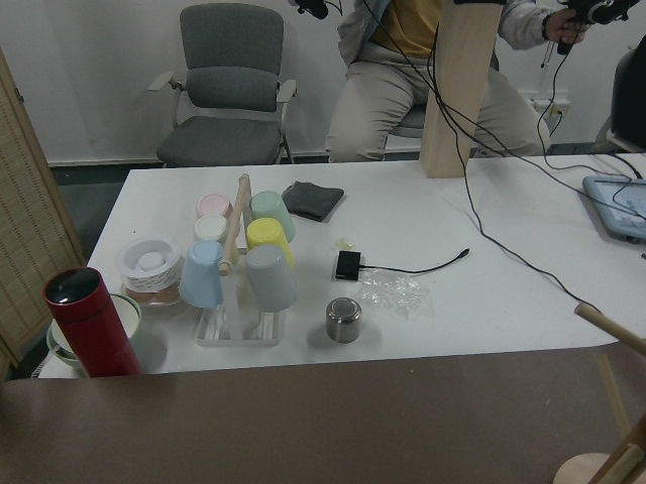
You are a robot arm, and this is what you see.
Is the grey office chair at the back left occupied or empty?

It's empty.

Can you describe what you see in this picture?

A white table holds a rack of pastel cups, a red flask, a small metal container, a dark folded cloth and some cables, with a grey chair and a seated person behind it.

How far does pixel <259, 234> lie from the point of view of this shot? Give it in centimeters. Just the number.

63.3

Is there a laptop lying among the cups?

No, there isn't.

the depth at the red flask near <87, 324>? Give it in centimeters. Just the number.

50.5

